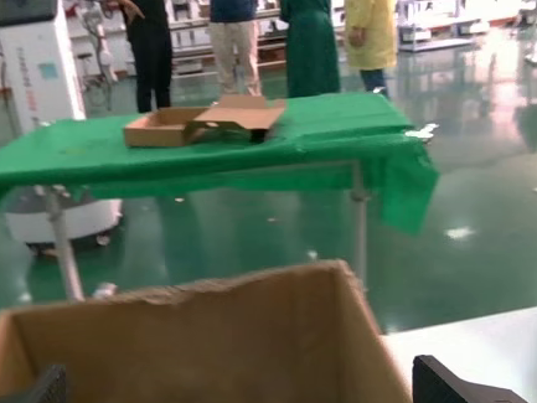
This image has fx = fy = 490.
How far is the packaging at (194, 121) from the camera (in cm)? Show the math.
Actual size ≈ 40.3 cm
Edge pixels: (126, 126), (280, 115)
Apparent size = √((280 - 126)² + (126 - 115)²) = 154 px
Depth = focal length · actual size / apparent size = 490 · 40.3 / 154 = 128.2 cm
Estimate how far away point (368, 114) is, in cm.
126.0
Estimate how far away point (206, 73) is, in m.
5.603
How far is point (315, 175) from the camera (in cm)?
130.5
